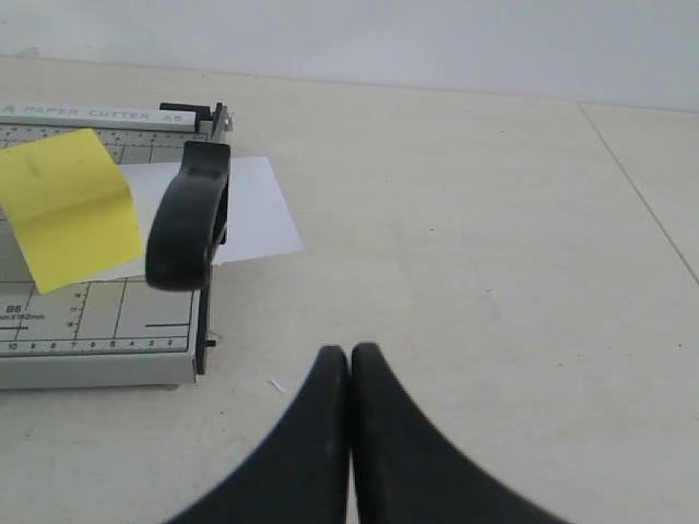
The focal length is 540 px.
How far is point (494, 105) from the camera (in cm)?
63.9
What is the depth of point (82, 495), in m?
0.281
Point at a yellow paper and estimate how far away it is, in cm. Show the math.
Pixel: (67, 201)
Endpoints: (42, 139), (95, 273)
Size in the image = sqrt((95 - 42)^2 + (273 - 139)^2) = 144 px
Real size: about 8.4 cm
Distance from the camera = focal length * real size / size in the image = 540 * 8.4 / 144 = 31.5 cm
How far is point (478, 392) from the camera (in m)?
0.362
